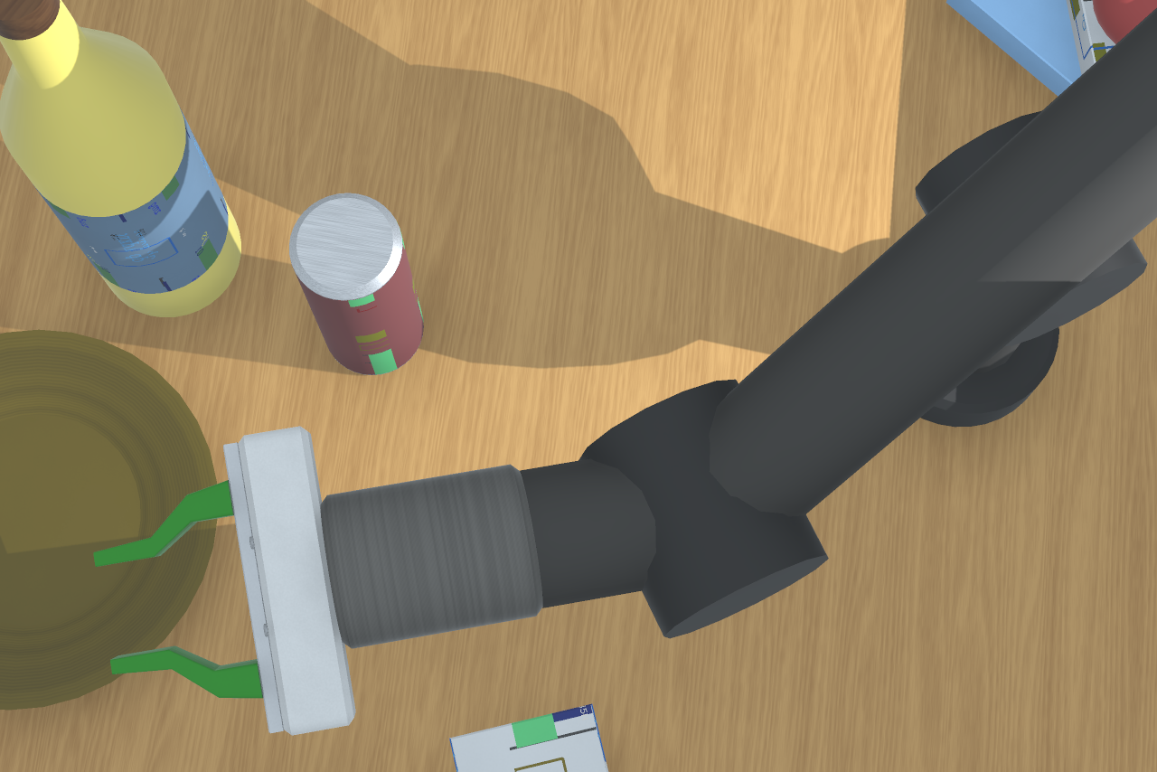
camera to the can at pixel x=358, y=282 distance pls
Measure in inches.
34.4 inches
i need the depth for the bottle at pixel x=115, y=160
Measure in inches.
32.4 inches
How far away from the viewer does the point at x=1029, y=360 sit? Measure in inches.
38.1 inches
